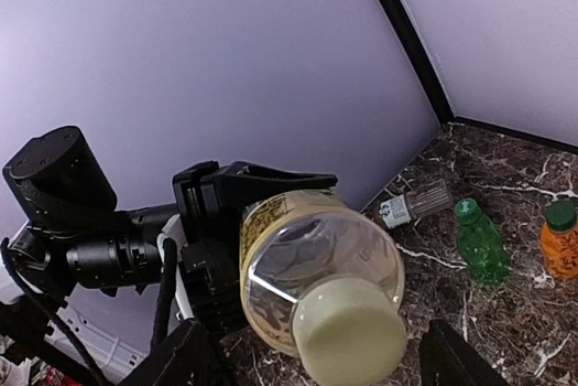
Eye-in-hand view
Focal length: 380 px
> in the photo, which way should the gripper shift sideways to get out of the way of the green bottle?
left
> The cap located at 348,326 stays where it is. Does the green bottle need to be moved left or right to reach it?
left
